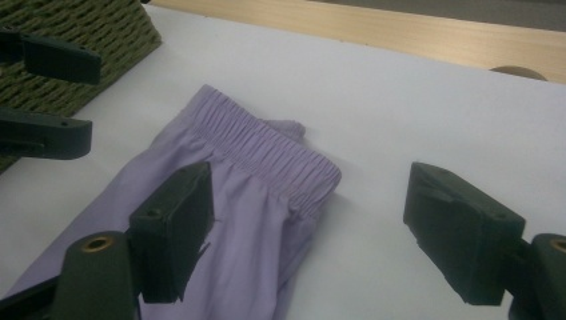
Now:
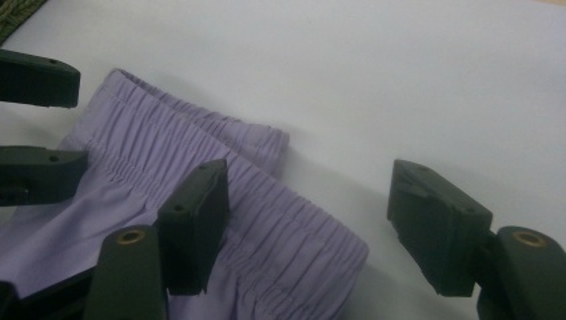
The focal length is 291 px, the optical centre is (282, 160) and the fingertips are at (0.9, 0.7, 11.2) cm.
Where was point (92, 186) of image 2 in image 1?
[184, 139]
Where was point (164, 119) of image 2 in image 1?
[230, 106]
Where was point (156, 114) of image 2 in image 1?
[226, 103]
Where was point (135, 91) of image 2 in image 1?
[215, 92]
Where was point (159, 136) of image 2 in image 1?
[226, 115]
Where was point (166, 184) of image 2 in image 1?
[227, 140]
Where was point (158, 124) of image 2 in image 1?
[226, 108]
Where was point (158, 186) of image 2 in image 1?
[222, 141]
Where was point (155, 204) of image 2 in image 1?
[218, 151]
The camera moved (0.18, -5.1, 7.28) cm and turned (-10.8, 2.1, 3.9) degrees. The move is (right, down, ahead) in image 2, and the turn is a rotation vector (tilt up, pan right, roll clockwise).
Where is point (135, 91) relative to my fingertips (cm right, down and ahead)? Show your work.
Same point in image 1: (215, 92)
Lens distortion: small
With the camera's turn undone = (215, 92) rotated by (10.8, -2.1, -3.9) degrees = (192, 35)
Shift in x = 192 − 135 = 57 px
Pixels from centre = 192 − 282 = -90 px
Depth = (focal length × move right − pixels from centre × move ahead) ÷ shift = (291 × 0.18 − (-90) × 7.28) ÷ 57 = (52.38 − (-655.2)) ÷ 57 = 707.58 ÷ 57 = 12.4 cm
Right of the camera = (x − centre x) × depth ÷ focal length = (135 − 282) × 12.4 ÷ 291 = -6.3 cm
Down from the camera = (y − centre y) × depth ÷ focal length = (91 − 160) × 12.4 ÷ 291 = -2.9 cm
From the fingertips = (right, down, depth) − fingertips = (-6.3, -2.9, 12.4) − (0.9, 0.7, 11.2) = (-7.2, -3.6, 1.2) cm
Between the fingers? no
